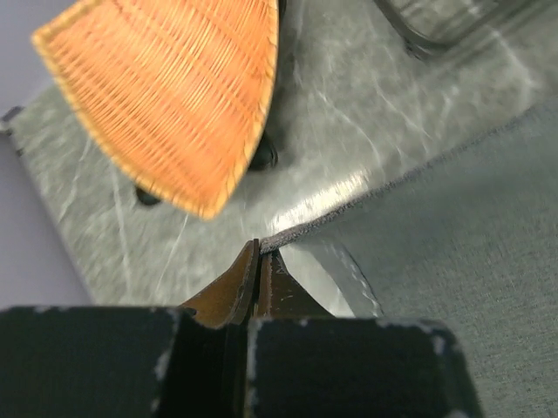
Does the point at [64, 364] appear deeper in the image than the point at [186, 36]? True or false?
false
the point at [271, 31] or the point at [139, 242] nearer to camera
the point at [271, 31]
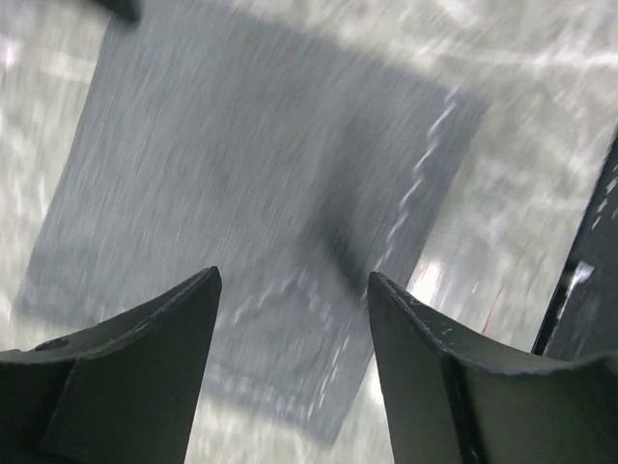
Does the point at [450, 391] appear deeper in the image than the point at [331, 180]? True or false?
false
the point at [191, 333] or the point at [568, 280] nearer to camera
the point at [191, 333]
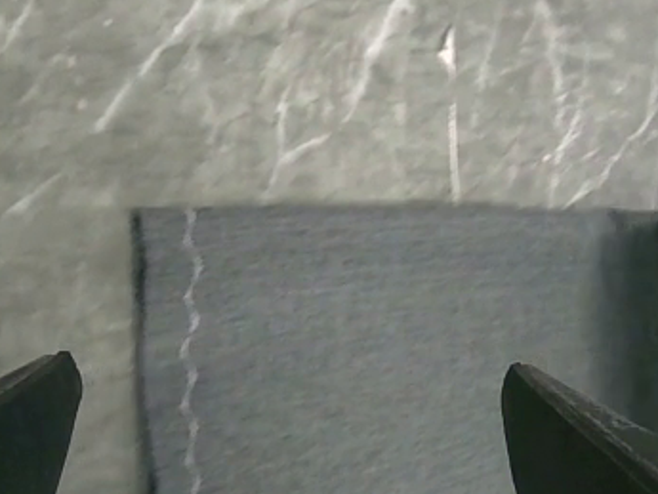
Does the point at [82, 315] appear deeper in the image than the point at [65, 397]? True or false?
true
